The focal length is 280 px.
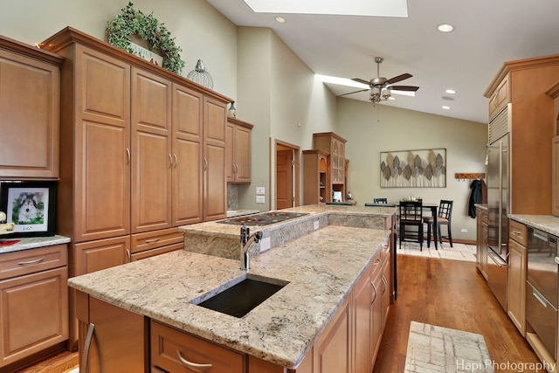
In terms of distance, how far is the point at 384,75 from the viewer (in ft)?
17.1

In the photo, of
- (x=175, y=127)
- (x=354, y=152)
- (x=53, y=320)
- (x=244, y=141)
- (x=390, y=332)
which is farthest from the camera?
(x=354, y=152)

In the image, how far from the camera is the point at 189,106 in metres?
3.08

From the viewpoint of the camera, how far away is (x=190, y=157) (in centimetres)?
308

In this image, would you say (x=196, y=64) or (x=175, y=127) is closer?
(x=175, y=127)

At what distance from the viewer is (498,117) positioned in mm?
2898

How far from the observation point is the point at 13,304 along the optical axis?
1837 millimetres

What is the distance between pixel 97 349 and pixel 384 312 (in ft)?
6.88

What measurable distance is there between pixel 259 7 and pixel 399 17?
1969 mm

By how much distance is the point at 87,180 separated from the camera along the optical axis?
2127 mm

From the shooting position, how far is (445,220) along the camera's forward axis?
6105mm

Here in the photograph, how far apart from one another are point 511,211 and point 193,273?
2.80 meters

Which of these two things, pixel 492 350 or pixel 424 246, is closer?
pixel 492 350

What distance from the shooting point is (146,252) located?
2576 mm

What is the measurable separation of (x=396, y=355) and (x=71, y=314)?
8.33ft

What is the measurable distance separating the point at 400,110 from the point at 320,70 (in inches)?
107

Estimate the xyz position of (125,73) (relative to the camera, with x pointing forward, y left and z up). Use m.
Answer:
(2.40, 1.34, 0.98)

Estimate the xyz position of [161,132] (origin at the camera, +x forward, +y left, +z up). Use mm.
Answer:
(2734, 1175, 538)

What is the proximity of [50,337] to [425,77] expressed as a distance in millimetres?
5684

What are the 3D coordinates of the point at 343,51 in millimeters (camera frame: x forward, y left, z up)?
(4609, -1075, 2267)

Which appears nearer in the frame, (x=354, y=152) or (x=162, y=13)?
(x=162, y=13)

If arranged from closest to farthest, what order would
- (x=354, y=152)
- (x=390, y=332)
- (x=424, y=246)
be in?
1. (x=390, y=332)
2. (x=424, y=246)
3. (x=354, y=152)

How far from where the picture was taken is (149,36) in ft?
9.44
